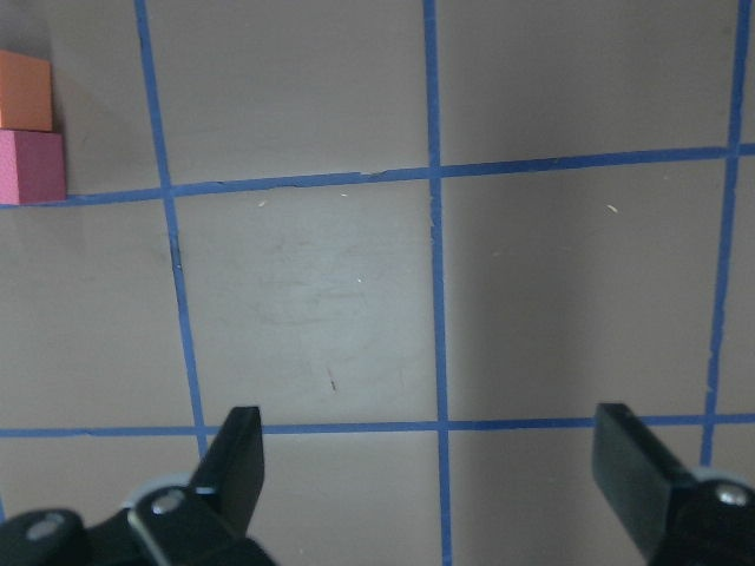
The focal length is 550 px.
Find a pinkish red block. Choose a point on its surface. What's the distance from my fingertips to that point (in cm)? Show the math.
Where the fingertips would meet: at (427, 415), depth ~ 15.9 cm
Pinkish red block: at (32, 170), depth ~ 46.1 cm
Ahead = object depth - fingertip depth = 46.1 - 15.9 = 30.2 cm
Right of the fingertips ~ -30.9 cm
Down from the fingertips ~ -13.2 cm
Total distance = sqrt(ahead**2 + right**2 + down**2) = sqrt(30.2**2 + (-30.9)**2 + (-13.2)**2) = 45.2 cm
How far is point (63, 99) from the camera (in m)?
0.485
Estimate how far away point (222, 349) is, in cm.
52.7
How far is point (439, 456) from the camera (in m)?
0.533
